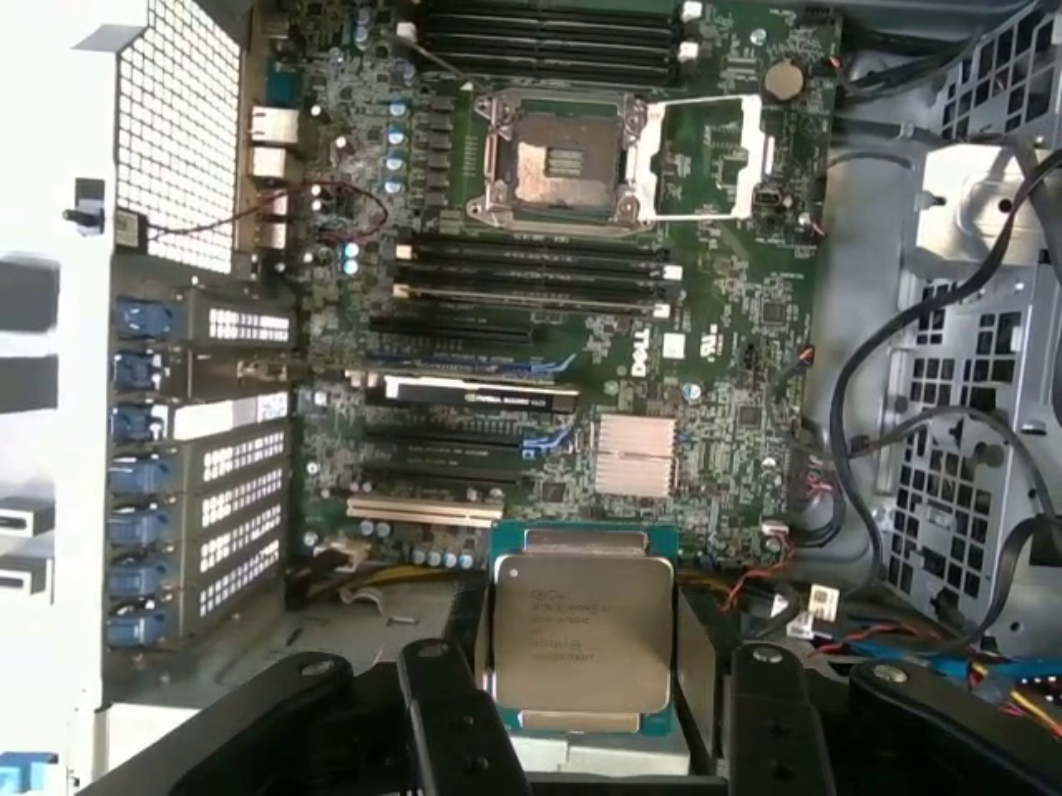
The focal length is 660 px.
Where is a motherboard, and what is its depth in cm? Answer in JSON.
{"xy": [558, 232], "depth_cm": 36.0}
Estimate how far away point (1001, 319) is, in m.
0.301
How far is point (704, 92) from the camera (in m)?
0.354
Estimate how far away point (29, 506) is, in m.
0.381
